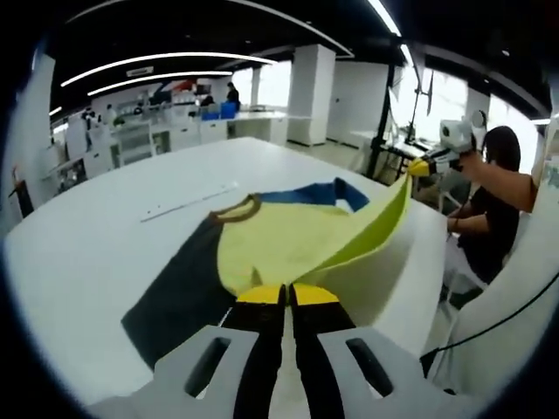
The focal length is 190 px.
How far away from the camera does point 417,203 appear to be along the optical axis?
54.1cm

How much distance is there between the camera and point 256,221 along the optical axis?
1.295 feet

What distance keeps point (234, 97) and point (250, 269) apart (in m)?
4.564

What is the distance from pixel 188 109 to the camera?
1824mm

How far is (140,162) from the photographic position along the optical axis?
2.247 ft

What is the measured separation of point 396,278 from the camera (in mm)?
277

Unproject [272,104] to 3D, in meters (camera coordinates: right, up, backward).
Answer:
(-0.412, 3.044, -4.859)

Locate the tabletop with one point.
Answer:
[86, 245]

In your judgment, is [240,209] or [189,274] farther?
[240,209]

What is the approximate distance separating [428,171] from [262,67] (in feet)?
20.383

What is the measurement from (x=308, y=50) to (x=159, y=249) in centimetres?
465.9

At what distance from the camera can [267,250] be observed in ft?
1.068

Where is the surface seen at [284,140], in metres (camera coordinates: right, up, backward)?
(-0.049, 1.228, -3.265)

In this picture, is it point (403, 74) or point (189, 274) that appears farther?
point (403, 74)

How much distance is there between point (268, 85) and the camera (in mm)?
4710

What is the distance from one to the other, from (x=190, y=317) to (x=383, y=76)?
5049 millimetres

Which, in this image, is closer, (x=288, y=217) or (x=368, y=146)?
(x=288, y=217)

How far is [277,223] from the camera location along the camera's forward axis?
1.287ft
